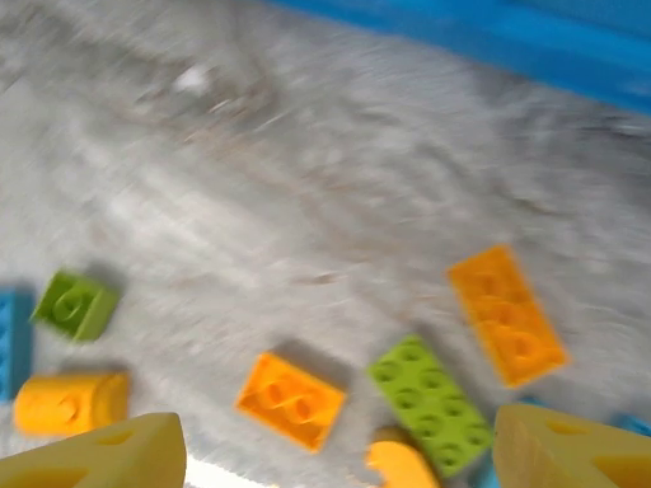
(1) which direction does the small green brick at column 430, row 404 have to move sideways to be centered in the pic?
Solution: Left
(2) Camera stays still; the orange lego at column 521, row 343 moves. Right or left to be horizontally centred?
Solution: Left
